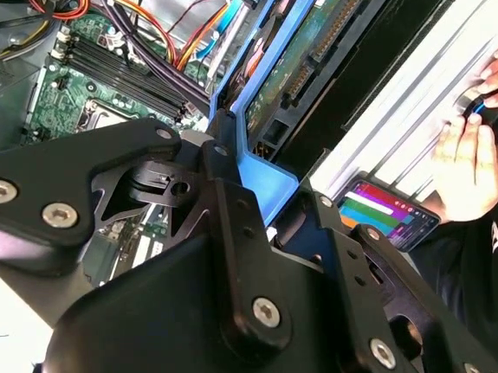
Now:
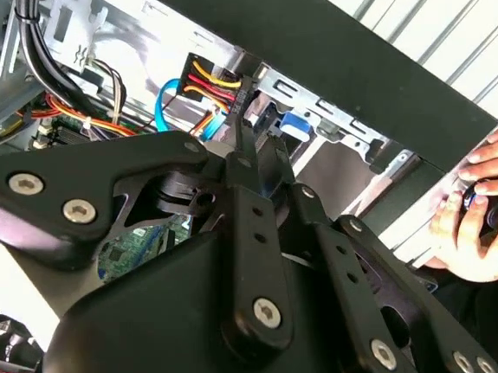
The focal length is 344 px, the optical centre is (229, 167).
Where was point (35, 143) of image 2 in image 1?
[54, 52]
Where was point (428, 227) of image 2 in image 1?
[431, 153]
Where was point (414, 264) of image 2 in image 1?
[417, 198]
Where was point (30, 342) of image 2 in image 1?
hidden
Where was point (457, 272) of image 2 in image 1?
[460, 198]
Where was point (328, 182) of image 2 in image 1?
hidden
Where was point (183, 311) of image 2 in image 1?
on the gripper
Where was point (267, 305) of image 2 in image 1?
on the gripper
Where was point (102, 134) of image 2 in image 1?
[123, 22]
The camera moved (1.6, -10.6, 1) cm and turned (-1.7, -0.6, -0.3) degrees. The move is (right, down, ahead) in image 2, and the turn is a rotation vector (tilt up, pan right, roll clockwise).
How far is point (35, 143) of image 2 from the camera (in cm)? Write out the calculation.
Match in image 1: (54, 52)
Lens distortion: small
Corrected for the turn = (54, 52) rotated by (1.7, 0.6, 0.3) degrees = (57, 40)
Shift in y = 40 - 143 = -103 px
Pixels from centre = 40 - 167 = -127 px
Depth = (focal length * move down - pixels from centre * move ahead) / shift = (344 * (-10.6) - (-127) * 1) / (-103) = (-3646.4 - (-127)) / (-103) = -3519.4 / (-103) = 34.2 cm
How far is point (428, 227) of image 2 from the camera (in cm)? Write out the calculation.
Match in image 1: (431, 153)
Lens distortion: small
Corrected for the turn = (431, 153) rotated by (1.7, 0.6, 0.3) degrees = (436, 144)
Shift in y = 144 - 227 = -83 px
Pixels from centre = 144 - 167 = -23 px
Depth = (focal length * move down - pixels from centre * move ahead) / shift = (344 * (-10.6) - (-23) * 1) / (-83) = (-3646.4 - (-23)) / (-83) = -3623.4 / (-83) = 43.7 cm
